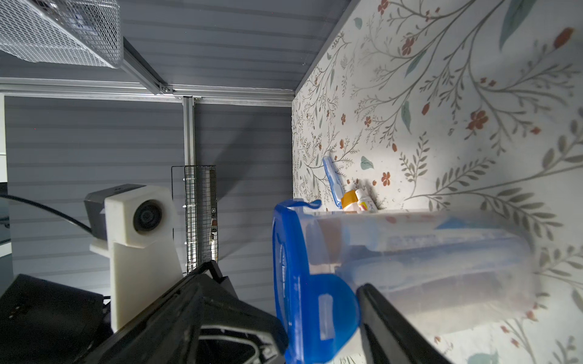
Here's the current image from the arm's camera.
I'd like the distance from the camera to the blue lid. I need it in metres. Round it.
=> It's about 0.08 m away.
